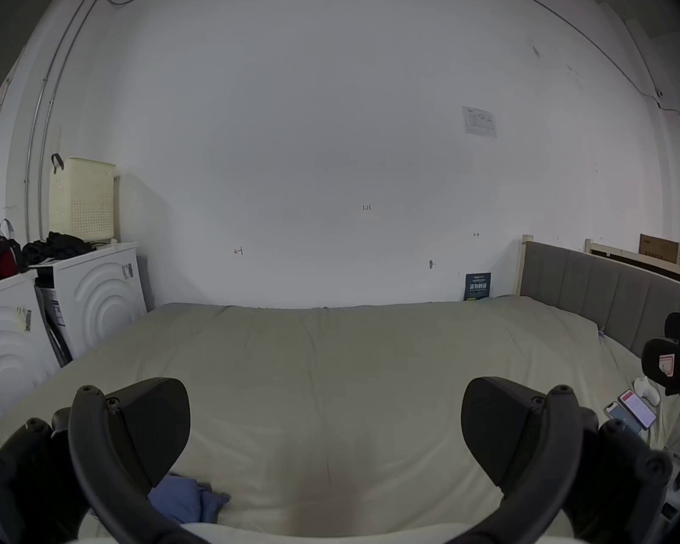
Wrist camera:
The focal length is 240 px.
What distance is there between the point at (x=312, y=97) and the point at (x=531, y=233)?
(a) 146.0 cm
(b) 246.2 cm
a
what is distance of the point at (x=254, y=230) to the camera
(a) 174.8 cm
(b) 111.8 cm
b
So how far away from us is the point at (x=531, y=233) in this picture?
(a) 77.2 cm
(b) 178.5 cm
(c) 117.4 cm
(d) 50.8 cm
c
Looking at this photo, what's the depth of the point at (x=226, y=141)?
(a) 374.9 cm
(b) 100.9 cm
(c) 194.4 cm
b
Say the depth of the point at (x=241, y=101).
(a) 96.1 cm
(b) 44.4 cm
a
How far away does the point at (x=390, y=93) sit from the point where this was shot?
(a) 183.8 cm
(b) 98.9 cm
b
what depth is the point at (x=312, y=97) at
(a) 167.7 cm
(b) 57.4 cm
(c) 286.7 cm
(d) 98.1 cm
d
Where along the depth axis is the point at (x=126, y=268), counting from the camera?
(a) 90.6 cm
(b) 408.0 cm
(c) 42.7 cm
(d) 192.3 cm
a
